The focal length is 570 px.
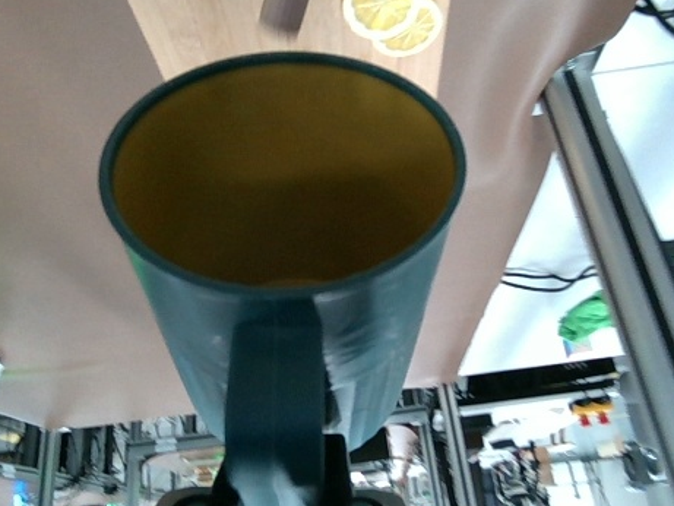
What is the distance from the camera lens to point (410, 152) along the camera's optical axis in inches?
5.49

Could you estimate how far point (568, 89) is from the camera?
0.535m

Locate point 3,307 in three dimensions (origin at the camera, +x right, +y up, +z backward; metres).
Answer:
(-0.521, -0.086, -0.866)

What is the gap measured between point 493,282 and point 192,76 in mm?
914

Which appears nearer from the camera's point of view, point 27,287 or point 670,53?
point 670,53

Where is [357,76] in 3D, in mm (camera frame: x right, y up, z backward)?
(5, 43, -140)

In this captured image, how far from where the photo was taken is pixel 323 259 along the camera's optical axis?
0.578 ft

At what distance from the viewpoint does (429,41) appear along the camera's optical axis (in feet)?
1.557

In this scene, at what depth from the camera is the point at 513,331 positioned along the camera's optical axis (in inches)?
50.29

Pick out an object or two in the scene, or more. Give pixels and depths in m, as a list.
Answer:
- cup (291, 208): 0.168 m

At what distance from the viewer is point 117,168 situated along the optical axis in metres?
0.121

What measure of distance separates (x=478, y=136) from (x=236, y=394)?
562 mm

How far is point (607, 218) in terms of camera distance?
0.471 meters

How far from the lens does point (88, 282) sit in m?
0.830

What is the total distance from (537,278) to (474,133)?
493 millimetres

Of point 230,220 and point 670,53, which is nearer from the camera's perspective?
point 230,220

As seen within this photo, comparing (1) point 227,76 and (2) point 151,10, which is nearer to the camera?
(1) point 227,76

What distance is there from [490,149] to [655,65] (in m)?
0.176
